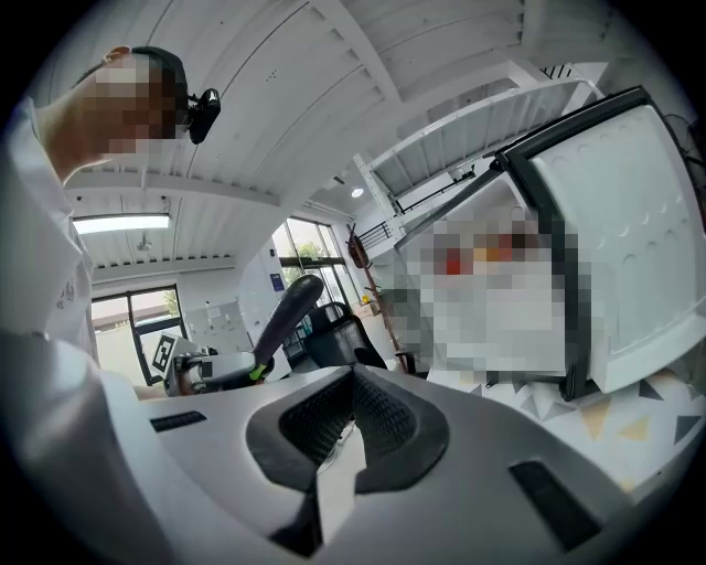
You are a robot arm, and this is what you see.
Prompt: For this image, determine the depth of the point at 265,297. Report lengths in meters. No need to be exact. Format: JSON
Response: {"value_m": 3.32}

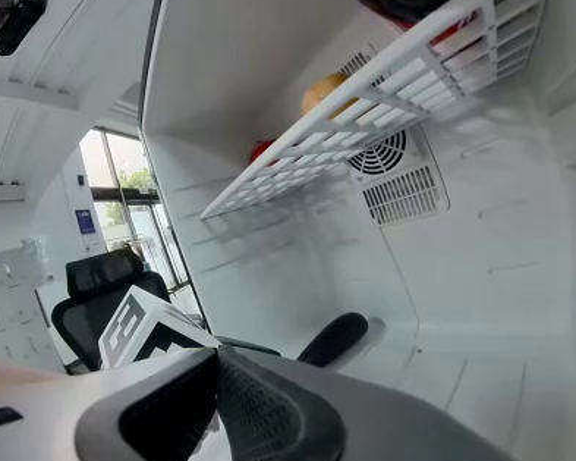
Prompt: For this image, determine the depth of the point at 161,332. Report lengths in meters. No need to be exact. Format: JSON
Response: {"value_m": 0.12}

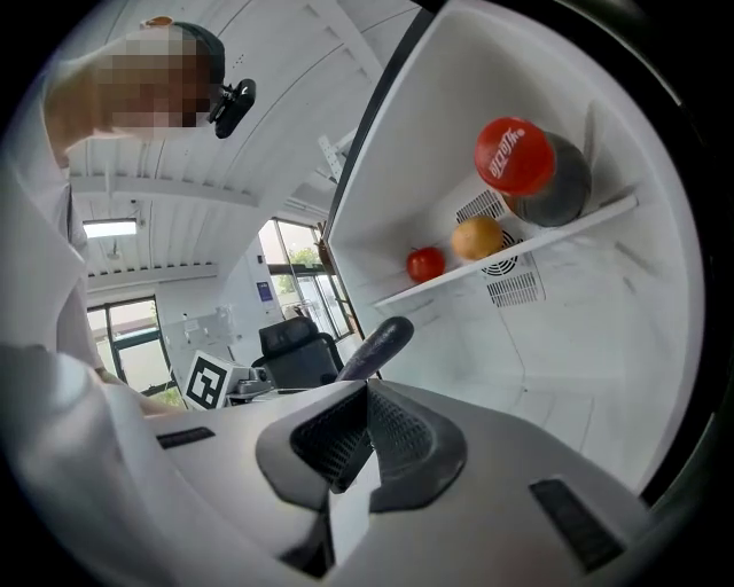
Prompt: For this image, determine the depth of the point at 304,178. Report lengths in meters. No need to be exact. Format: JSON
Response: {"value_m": 1.62}

